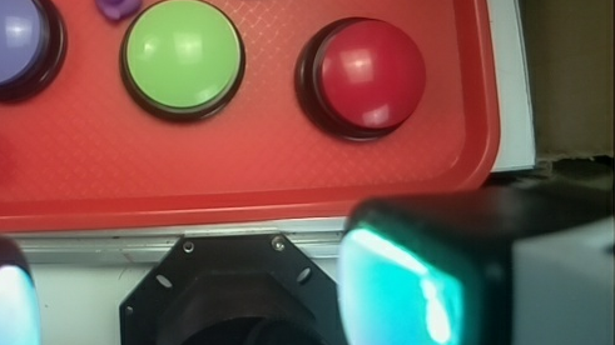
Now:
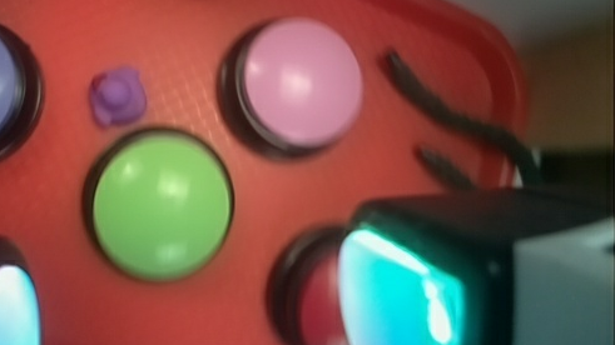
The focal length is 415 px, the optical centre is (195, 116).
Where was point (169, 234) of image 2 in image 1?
[195, 71]
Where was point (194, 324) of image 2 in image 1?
[249, 145]
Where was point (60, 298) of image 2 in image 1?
[138, 163]
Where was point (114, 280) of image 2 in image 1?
[173, 134]
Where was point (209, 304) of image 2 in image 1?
[255, 125]
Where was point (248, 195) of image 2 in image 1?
[251, 31]
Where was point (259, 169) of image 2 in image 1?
[252, 7]
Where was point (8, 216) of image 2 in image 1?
[74, 119]
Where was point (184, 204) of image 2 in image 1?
[197, 44]
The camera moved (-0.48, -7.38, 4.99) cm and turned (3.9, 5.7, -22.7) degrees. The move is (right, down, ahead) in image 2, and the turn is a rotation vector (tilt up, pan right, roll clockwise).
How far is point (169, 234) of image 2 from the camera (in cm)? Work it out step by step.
In image 1: (195, 71)
Lens distortion: small
Corrected for the turn = (195, 71) rotated by (-3.9, -5.7, 22.7) degrees = (167, 94)
Shift in y = 94 - 234 = -140 px
Pixels from centre = 94 - 116 = -22 px
Depth = (focal length * move down - pixels from centre * move ahead) / shift = (415 * (-7.38) - (-22) * 4.99) / (-140) = (-3062.7 - (-109.78)) / (-140) = -2952.92 / (-140) = 21.1 cm
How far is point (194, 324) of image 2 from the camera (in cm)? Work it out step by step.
In image 1: (249, 145)
Lens distortion: small
Corrected for the turn = (249, 145) rotated by (-3.9, -5.7, 22.7) degrees = (188, 183)
Shift in y = 183 - 324 = -141 px
Pixels from centre = 183 - 116 = 67 px
Depth = (focal length * move down - pixels from centre * move ahead) / shift = (415 * (-7.38) - 67 * 4.99) / (-141) = (-3062.7 - 334.33) / (-141) = -3397.03 / (-141) = 24.1 cm
